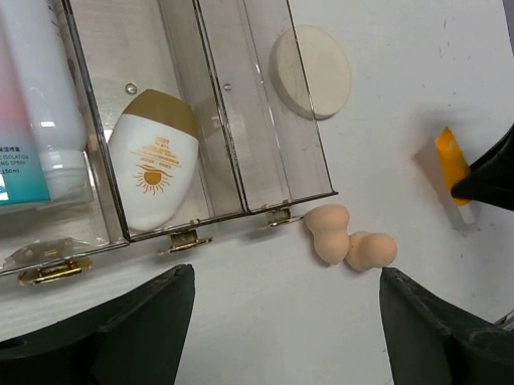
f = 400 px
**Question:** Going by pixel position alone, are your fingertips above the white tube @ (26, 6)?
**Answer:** no

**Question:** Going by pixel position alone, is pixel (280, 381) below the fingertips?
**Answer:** yes

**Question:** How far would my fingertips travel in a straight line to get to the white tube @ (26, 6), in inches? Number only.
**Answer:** 8.7

